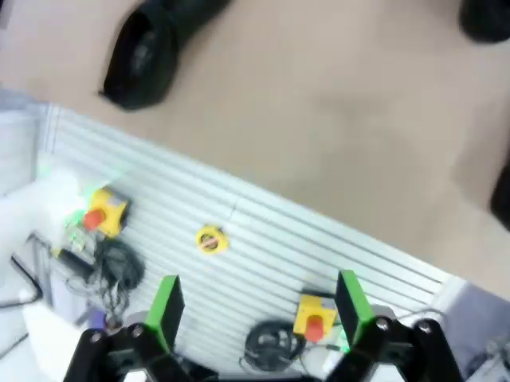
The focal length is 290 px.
Check whether the width of the yellow disc is under 2 cm.
Answer: nope
How much distance separates the camera from the yellow disc?
Answer: approximately 56.2 cm
